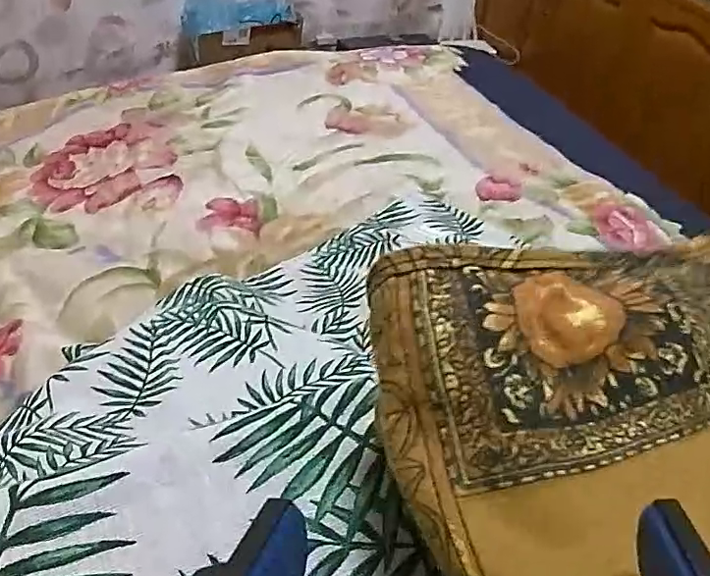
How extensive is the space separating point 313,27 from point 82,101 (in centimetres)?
98.8

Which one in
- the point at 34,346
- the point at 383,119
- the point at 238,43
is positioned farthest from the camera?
the point at 238,43

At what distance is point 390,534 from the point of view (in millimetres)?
173

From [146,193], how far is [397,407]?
81.0cm

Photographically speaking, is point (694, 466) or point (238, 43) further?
point (238, 43)

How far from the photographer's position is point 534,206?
2.779 ft

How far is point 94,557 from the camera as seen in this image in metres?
0.16

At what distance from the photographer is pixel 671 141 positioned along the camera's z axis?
1419 mm

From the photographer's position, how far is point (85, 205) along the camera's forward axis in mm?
845

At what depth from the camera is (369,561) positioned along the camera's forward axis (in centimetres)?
16.6

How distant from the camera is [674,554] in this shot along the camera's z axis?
0.277 ft

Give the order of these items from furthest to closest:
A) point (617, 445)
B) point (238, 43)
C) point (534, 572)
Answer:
point (238, 43), point (617, 445), point (534, 572)

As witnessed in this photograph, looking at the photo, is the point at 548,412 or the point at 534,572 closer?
the point at 534,572

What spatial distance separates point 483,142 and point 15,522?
3.124 feet

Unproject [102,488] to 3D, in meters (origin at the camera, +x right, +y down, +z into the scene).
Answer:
(-0.086, 0.062, 0.182)

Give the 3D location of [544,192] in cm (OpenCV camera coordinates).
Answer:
(28.0, -14.8, 88.1)

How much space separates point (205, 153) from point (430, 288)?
87.7 cm

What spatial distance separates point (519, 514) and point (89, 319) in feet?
2.08

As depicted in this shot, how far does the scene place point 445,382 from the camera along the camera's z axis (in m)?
0.14

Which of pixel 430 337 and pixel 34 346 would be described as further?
pixel 34 346

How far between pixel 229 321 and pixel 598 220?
21.85 inches

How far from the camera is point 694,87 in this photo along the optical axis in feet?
4.26

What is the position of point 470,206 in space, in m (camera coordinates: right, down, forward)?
(0.159, -0.115, 0.838)
